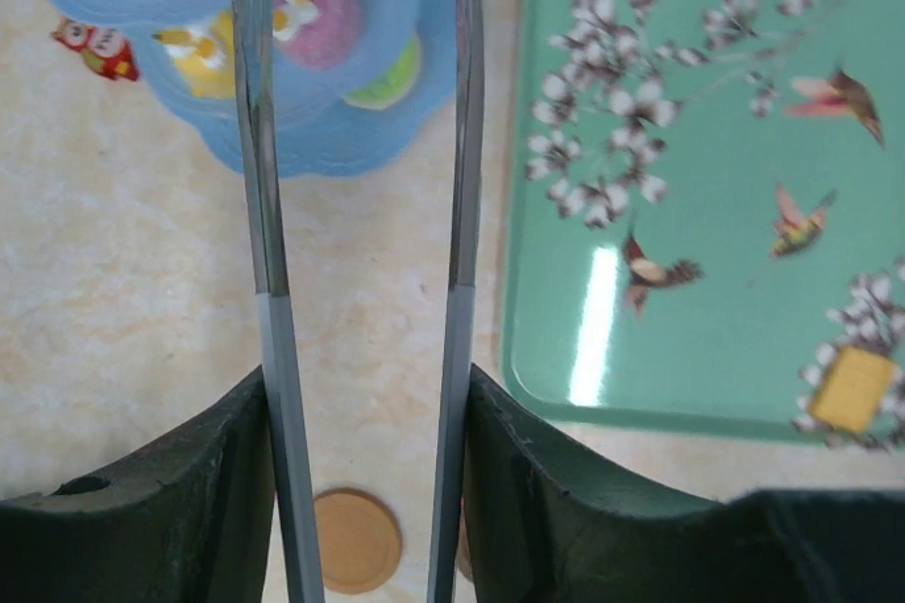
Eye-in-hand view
> By how much, and which way, is the red owl toy located at (100, 44) off to the side of the gripper? Use a full sentence.
Relative to the jaws, the side-to-side position of the red owl toy located at (100, 44) is 21.5 centimeters to the left.
> How distant is the green floral tray located at (733, 96) from the gripper fingertips? Use a full sentence.
Right now, the green floral tray located at (733, 96) is 37.2 centimeters from the gripper tips.
> tcp to the red owl toy located at (100, 44) along the approach axis, how far
Use a full sentence.
Along the tool axis, the red owl toy located at (100, 44) sits beyond the tool tip by 34.6 centimeters.
